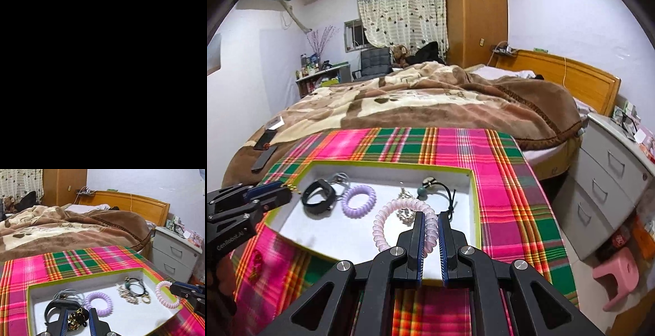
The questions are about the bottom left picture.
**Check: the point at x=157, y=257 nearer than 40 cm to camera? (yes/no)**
no

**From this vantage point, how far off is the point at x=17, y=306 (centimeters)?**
roughly 17 cm

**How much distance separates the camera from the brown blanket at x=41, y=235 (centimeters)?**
roughly 65 cm

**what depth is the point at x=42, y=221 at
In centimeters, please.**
roughly 93 cm

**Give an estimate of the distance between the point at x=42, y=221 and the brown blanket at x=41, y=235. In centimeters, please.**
roughly 36 cm

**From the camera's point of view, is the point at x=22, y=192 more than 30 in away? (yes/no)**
yes

